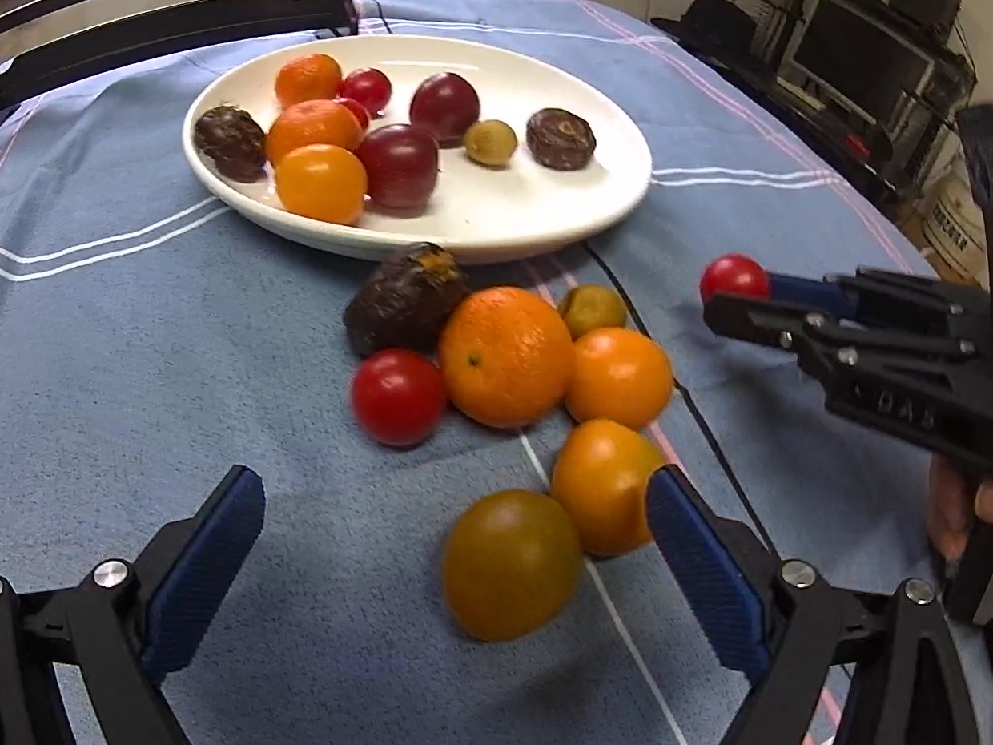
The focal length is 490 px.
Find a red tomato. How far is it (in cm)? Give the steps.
Location: (399, 397)
Edge pixels: (375, 442), (419, 354)
Apparent size = sqrt((419 - 375)^2 + (442 - 354)^2) = 98 px
Real size: about 3.0 cm
Distance from the camera = focal length * real size / apparent size = 490 * 3.0 / 98 = 15.0 cm
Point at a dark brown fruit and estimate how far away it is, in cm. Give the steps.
Location: (405, 299)
Edge pixels: (366, 279), (442, 329)
Apparent size = sqrt((442 - 366)^2 + (329 - 279)^2) = 91 px
Real size: about 2.9 cm
Distance from the camera = focal length * real size / apparent size = 490 * 2.9 / 91 = 15.6 cm
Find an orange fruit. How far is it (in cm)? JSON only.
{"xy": [601, 483], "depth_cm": 12.6}
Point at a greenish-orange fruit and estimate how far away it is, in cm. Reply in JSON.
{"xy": [511, 563], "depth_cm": 10.8}
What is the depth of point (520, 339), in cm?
14.9
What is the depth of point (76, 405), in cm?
14.1
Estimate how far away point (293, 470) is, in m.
0.144
